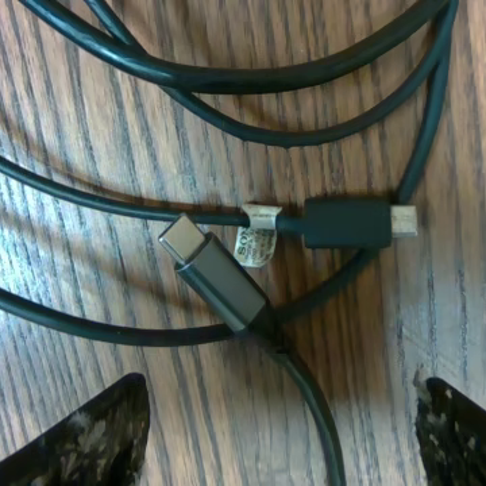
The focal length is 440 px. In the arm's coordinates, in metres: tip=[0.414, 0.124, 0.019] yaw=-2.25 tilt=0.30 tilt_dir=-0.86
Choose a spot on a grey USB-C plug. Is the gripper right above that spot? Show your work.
Grey USB-C plug: pixel (212, 276)
Going straight down, the gripper lands at: (279, 356)
Gap right in the picture ~ -0.017 m
Gap up in the picture ~ 0.024 m
Picture right, in the arm's axes = (cos(yaw), sin(yaw)) = (cos(-2.25), sin(-2.25)) = (-0.628, -0.778)
Picture up, in the arm's axes = (-sin(yaw), cos(yaw)) = (0.778, -0.628)
Move = gap right * picture right + gap up * picture up = -0.017 * (-0.628, -0.778) + 0.024 * (0.778, -0.628) = (0.029, -0.002) m
Target = tip + move = (0.414, 0.124) + (0.029, -0.002) = (0.443, 0.122) m
Distance to move = sqrt(0.029**2 + (-0.002)**2) = 0.029 m
Lined up (within 0.02 m)? 0.029 >= 0.02, so no
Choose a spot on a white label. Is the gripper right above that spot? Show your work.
White label: pixel (259, 232)
Going straight down, the gripper lands at: (279, 356)
Gap right in the picture ~ -0.006 m
Gap up in the picture ~ 0.033 m
Picture right, in the arm's axes = (cos(yaw), sin(yaw)) = (cos(-2.25), sin(-2.25)) = (-0.628, -0.778)
Picture up, in the arm's axes = (-sin(yaw), cos(yaw)) = (0.778, -0.628)
Move = gap right * picture right + gap up * picture up = -0.006 * (-0.628, -0.778) + 0.033 * (0.778, -0.628) = (0.029, -0.016) m
Target = tip + move = (0.414, 0.124) + (0.029, -0.016) = (0.443, 0.108) m
Distance to move = sqrt(0.029**2 + (-0.016)**2) = 0.033 m
Lined up (within 0.02 m)? 0.033 >= 0.02, so no
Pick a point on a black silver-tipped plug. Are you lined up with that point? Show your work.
Black silver-tipped plug: pixel (362, 220)
Going straight down, the gripper lands at: (279, 356)
Gap right in the picture ~ 0.020 m
Gap up in the picture ~ 0.038 m
Picture right, in the arm's axes = (cos(yaw), sin(yaw)) = (cos(-2.25), sin(-2.25)) = (-0.628, -0.778)
Picture up, in the arm's axes = (-sin(yaw), cos(yaw)) = (0.778, -0.628)
Move = gap right * picture right + gap up * picture up = 0.020 * (-0.628, -0.778) + 0.038 * (0.778, -0.628) = (0.017, -0.039) m
Target = tip + move = (0.414, 0.124) + (0.017, -0.039) = (0.431, 0.085) m
Distance to move = sqrt(0.017**2 + (-0.039)**2) = 0.043 m
Lined up (within 0.02 m)? 0.043 >= 0.02, so no
